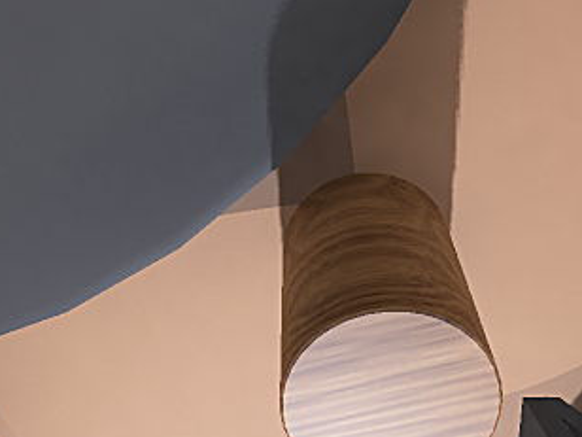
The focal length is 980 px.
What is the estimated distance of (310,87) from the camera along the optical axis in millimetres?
151

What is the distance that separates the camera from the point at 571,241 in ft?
0.594

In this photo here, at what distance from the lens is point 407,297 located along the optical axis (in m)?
0.132

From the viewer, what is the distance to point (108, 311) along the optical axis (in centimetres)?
18.7
